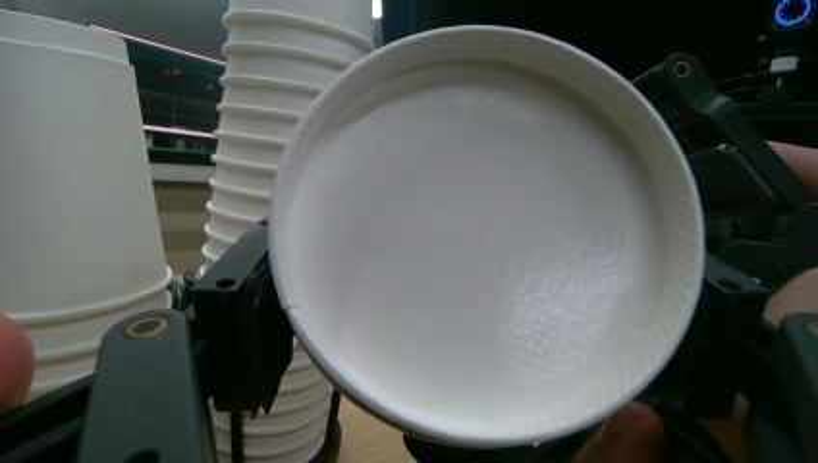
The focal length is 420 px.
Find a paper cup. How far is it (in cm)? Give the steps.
Pixel: (487, 236)
Edge pixels: (271, 236), (703, 236)
Apparent size = 703 - 271 = 432 px
Actual size ~ 8.0 cm
Depth = focal length * actual size / apparent size = 420 * 8.0 / 432 = 7.8 cm
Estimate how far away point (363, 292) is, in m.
0.081
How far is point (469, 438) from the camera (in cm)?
6.6
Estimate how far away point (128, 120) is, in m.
0.179
